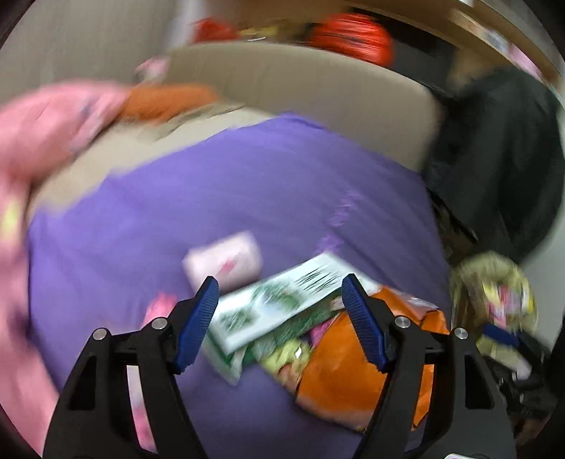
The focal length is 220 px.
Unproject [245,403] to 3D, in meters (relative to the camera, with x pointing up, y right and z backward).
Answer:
(-0.142, -0.029, -0.135)

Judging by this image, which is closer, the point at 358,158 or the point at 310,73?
the point at 358,158

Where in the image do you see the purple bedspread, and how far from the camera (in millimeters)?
(244,197), 339 millimeters

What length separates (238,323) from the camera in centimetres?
15.5

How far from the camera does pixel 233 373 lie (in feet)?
0.42

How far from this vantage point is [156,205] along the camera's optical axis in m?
0.28

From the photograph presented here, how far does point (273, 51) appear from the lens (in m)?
0.70

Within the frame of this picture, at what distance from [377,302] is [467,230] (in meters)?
0.85

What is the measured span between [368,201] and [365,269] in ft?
0.62

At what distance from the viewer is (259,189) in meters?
0.37

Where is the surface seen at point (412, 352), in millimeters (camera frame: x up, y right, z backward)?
(-40, 42, -54)

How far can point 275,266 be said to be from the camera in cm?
25.2

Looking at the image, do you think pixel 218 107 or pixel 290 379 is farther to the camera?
pixel 218 107

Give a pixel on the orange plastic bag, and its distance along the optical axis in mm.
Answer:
[352, 358], 139 mm

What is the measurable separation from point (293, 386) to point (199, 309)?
0.12 m

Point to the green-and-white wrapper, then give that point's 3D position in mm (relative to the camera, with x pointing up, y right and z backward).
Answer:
(266, 309), at (-64, -12, -167)

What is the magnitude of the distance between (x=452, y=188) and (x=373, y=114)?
1.275 feet

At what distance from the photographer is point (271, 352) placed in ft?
0.54

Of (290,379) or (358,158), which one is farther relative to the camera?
(358,158)

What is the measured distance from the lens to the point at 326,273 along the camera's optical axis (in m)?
0.21
